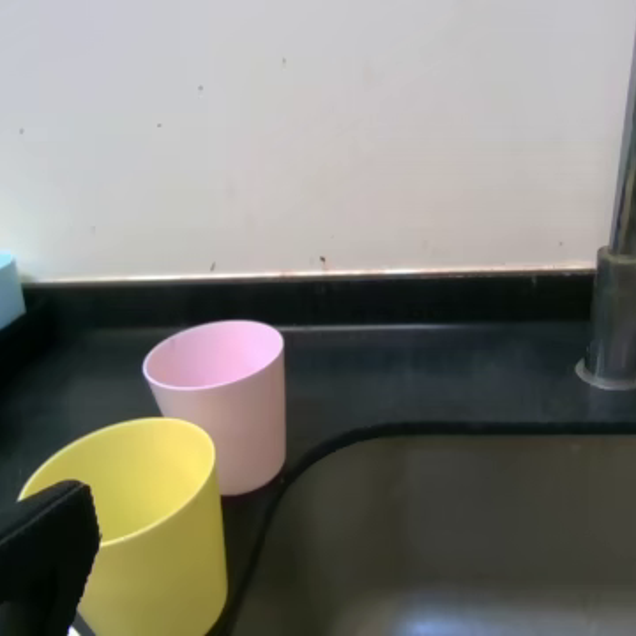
<question>Pushing the yellow cup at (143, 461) from its left side in the image, would it travel toward the edge or the middle of the photo?</question>
<answer>the middle</answer>
<question>Should an alarm that triggers when the yellow cup is left of the gripper in the camera view stay silent?</question>
<answer>no</answer>
